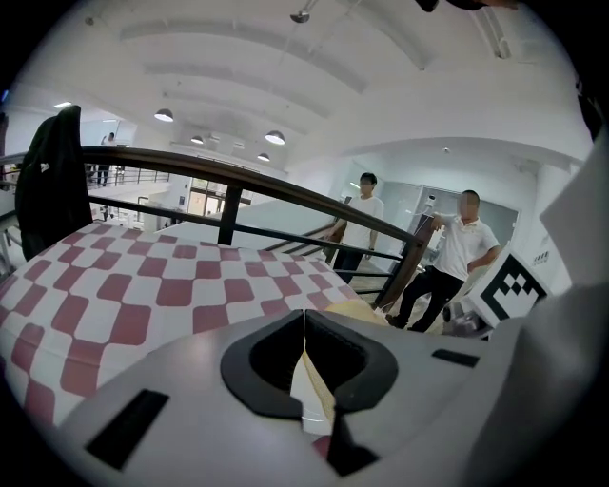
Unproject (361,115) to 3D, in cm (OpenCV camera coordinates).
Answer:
(104.4, -233.5, 203.2)

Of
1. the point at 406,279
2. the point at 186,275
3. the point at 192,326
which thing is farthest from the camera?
the point at 406,279

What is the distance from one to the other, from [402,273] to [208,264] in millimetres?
1584

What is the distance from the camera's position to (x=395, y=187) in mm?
3402

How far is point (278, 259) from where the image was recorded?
52.8cm

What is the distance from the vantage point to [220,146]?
4.632m

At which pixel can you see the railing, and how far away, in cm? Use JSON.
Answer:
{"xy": [410, 263], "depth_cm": 125.9}

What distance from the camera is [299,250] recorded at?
2.275 meters

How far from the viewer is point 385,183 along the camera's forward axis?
12.069 feet

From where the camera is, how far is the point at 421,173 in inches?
101.84

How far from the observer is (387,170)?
11.406ft

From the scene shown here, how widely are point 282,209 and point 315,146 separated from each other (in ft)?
9.254

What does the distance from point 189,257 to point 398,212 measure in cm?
411.4

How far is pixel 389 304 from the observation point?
1403 mm

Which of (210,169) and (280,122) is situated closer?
(210,169)

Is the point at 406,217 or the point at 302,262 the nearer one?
the point at 302,262

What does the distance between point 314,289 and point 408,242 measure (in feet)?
3.657

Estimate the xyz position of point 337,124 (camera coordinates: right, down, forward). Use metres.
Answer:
(0.759, -2.724, 2.719)
